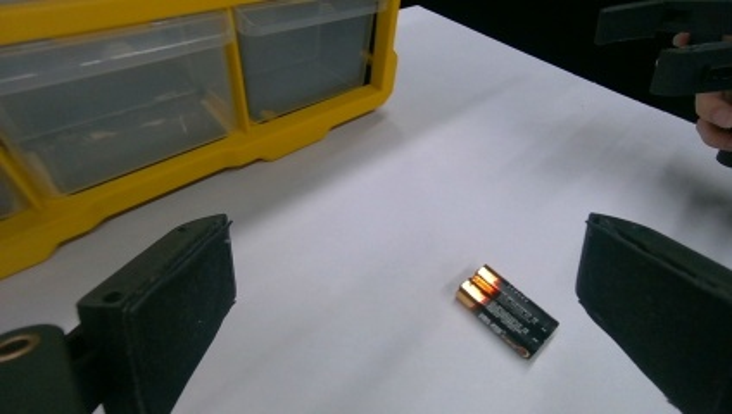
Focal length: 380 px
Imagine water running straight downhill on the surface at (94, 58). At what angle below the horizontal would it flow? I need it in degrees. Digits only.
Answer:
69
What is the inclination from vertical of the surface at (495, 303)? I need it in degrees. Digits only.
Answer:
86
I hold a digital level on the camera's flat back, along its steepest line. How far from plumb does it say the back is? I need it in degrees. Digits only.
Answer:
46
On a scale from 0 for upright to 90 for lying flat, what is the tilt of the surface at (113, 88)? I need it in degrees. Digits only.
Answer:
1
